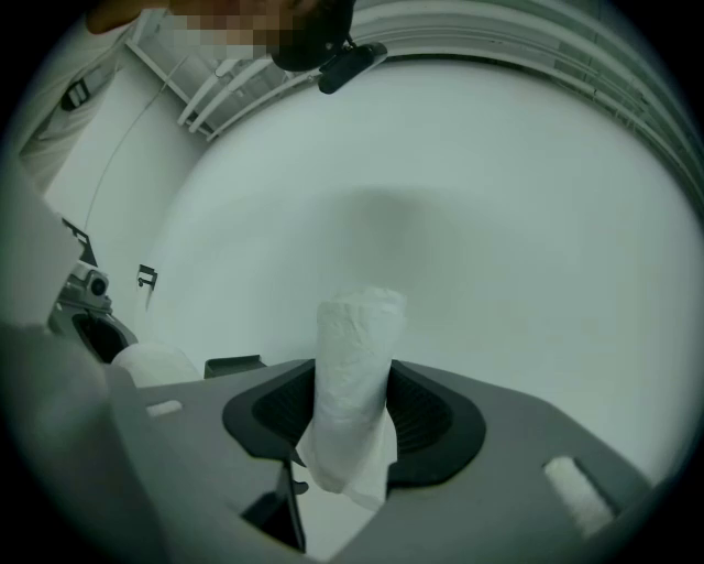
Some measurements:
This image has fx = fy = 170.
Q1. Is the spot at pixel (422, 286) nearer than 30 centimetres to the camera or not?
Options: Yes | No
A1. Yes

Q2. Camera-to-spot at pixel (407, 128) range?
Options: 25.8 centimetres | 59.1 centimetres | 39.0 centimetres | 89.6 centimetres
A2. 25.8 centimetres

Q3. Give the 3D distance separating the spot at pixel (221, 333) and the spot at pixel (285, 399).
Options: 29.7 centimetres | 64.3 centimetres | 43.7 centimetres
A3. 29.7 centimetres

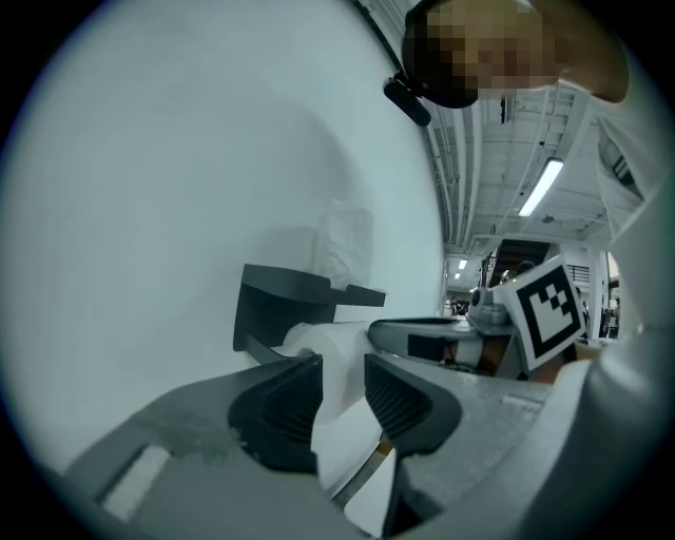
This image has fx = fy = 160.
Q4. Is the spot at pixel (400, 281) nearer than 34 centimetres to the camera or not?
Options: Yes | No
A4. No

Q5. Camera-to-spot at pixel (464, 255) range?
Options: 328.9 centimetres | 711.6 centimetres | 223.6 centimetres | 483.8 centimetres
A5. 328.9 centimetres

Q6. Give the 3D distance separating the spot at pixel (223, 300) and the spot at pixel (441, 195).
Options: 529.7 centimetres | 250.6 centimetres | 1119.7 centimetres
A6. 250.6 centimetres

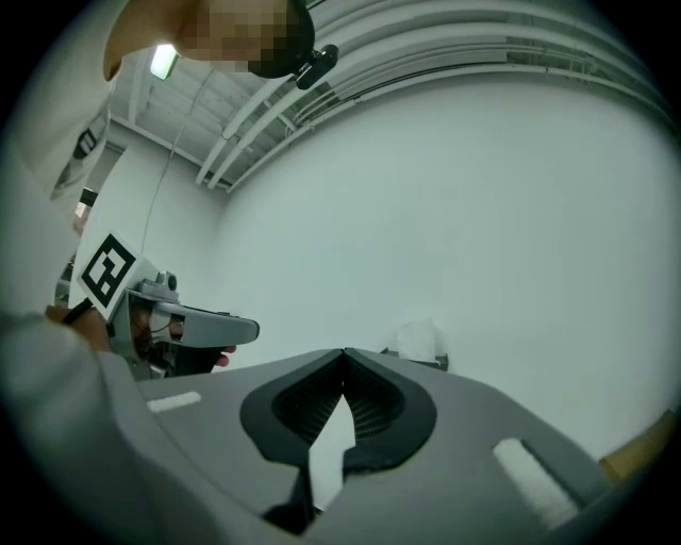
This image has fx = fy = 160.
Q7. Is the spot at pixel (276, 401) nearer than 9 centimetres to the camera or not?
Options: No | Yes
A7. Yes

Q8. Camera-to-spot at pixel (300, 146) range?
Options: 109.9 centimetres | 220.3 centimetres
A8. 109.9 centimetres

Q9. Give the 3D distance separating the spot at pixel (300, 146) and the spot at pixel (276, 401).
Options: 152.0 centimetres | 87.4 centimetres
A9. 152.0 centimetres

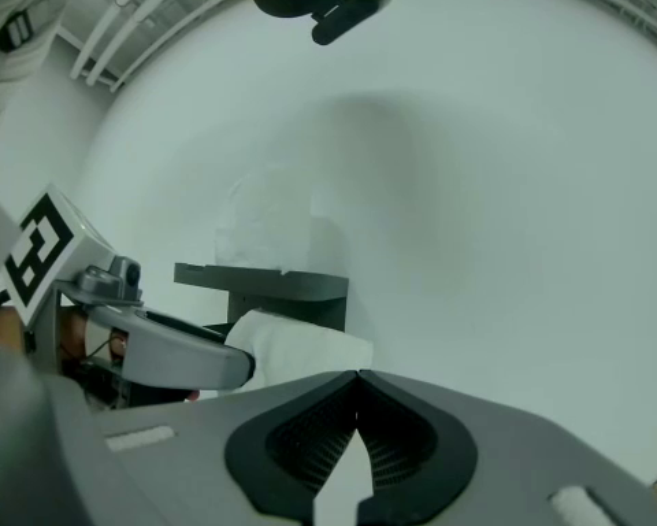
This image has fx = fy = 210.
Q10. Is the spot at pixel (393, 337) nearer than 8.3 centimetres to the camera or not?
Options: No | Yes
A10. No

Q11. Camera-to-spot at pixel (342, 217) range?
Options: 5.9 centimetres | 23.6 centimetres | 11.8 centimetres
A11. 23.6 centimetres

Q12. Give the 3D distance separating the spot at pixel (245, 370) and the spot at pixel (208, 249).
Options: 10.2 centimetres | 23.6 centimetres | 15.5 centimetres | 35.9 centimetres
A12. 23.6 centimetres

